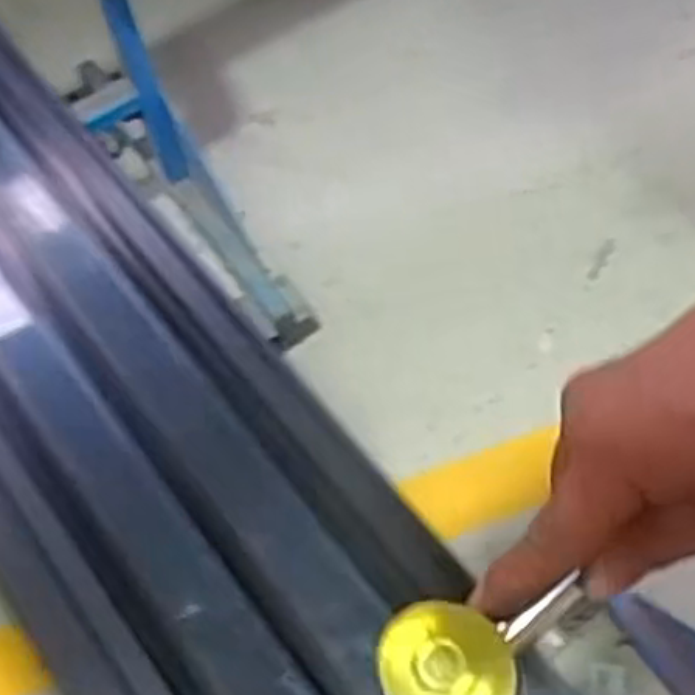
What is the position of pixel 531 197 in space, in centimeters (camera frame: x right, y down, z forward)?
(29.0, -23.7, 168.3)

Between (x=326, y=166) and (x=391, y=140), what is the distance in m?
0.13

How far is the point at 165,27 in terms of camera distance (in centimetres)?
183.0

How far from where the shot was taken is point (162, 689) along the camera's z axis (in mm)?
441

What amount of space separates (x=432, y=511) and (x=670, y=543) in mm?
1094

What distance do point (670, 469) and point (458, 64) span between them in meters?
1.63

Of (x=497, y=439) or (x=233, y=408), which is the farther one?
(x=497, y=439)

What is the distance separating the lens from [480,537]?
1418mm

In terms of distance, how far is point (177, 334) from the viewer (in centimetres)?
53.7

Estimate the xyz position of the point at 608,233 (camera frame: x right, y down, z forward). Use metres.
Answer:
(0.397, -0.174, 1.622)

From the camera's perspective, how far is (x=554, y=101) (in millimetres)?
1790

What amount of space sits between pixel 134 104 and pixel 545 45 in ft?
2.71

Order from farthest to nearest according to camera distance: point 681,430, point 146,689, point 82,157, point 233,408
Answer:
1. point 82,157
2. point 233,408
3. point 146,689
4. point 681,430

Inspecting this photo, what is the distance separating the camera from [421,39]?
1.91m

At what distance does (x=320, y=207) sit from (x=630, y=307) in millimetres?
508

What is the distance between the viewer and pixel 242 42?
185.0cm

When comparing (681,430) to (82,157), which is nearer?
(681,430)

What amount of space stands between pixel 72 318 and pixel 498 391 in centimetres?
106.1

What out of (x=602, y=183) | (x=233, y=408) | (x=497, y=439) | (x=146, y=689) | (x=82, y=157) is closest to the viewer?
(x=146, y=689)

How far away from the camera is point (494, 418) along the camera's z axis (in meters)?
1.52

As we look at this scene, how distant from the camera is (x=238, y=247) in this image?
1.54 meters

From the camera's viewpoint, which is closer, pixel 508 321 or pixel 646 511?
pixel 646 511

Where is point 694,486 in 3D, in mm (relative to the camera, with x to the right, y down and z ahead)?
(108, 43, 335)
